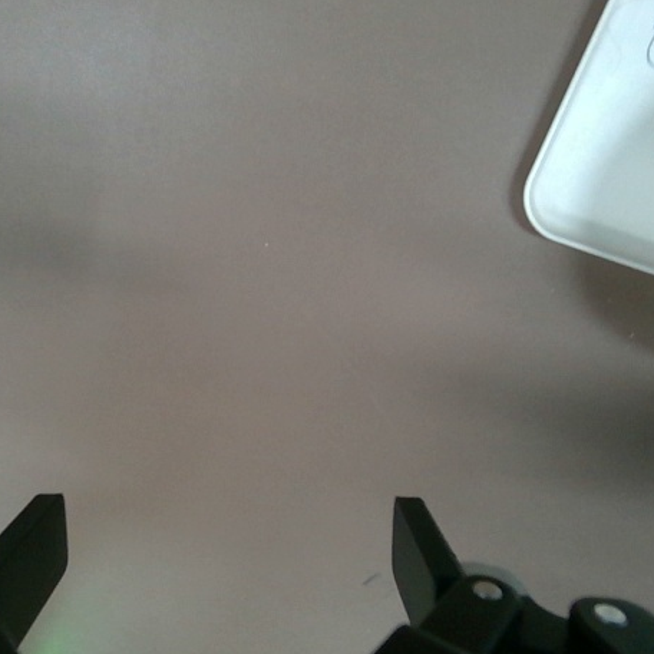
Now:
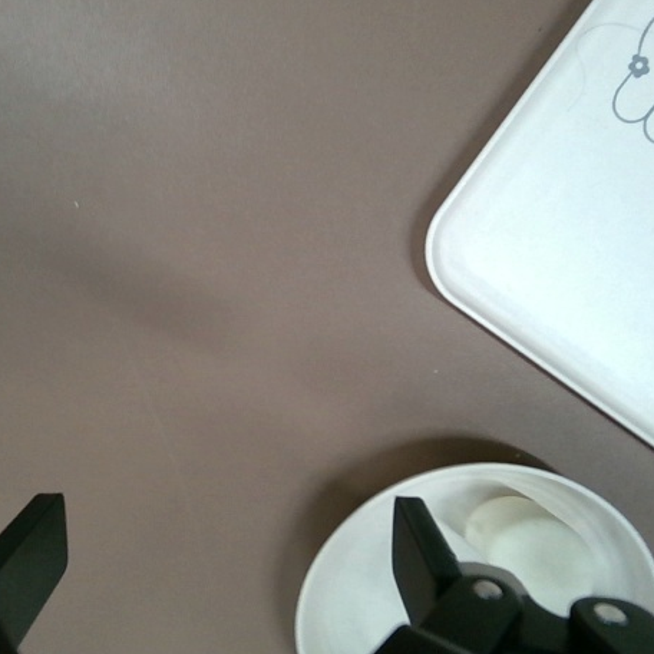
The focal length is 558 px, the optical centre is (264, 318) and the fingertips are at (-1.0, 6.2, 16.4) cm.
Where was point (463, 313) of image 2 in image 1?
[564, 243]
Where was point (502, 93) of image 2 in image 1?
[556, 78]
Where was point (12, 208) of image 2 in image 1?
[225, 261]
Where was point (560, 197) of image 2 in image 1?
[621, 139]
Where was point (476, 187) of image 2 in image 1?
[553, 150]
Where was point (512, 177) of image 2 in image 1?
[580, 135]
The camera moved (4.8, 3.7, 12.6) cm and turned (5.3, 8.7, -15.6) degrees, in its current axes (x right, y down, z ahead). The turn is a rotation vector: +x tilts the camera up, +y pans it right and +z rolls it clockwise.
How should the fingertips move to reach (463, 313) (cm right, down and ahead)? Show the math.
Match in image 1: (564, 243)
Lens distortion: small
With the camera's turn undone = (564, 243) rotated by (-5.3, -8.7, 15.6) degrees = (464, 364)
Disparity in y = 364 - 313 = 51 px
Pixels from centre = 364 - 318 = 46 px
Depth = (focal length * move down - pixels from centre * move ahead) / disparity = (558 * 3.7 - 46 * 12.6) / 51 = (2064.6 - 579.6) / 51 = 1485 / 51 = 29.1 cm
Right of the camera = (x - centre x) * depth / focal length = (463 - 264) * 29.1 / 558 = 10.4 cm
Down from the camera = (y - centre y) * depth / focal length = (313 - 318) * 29.1 / 558 = -0.3 cm
From the fingertips = (right, down, depth) - fingertips = (10.4, -0.3, 29.1) - (-1.0, 6.2, 16.4) = (11.4, -6.5, 12.7) cm
Between the fingers? no
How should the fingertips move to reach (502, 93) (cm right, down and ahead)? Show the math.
Match in image 1: (556, 78)
Lens distortion: small
With the camera's turn undone = (556, 78) rotated by (-5.3, -8.7, 15.6) degrees = (491, 218)
Disparity in y = 218 - 93 = 125 px
Pixels from centre = 218 - 318 = -100 px
Depth = (focal length * move down - pixels from centre * move ahead) / disparity = (558 * 3.7 - (-100) * 12.6) / 125 = (2064.6 - (-1260)) / 125 = 3324.6 / 125 = 26.6 cm
Right of the camera: about 11.5 cm
Down from the camera: about -10.8 cm
From the fingertips = (right, down, depth) - fingertips = (11.5, -10.8, 26.6) - (-1.0, 6.2, 16.4) = (12.5, -17.0, 10.2) cm
Between the fingers? no
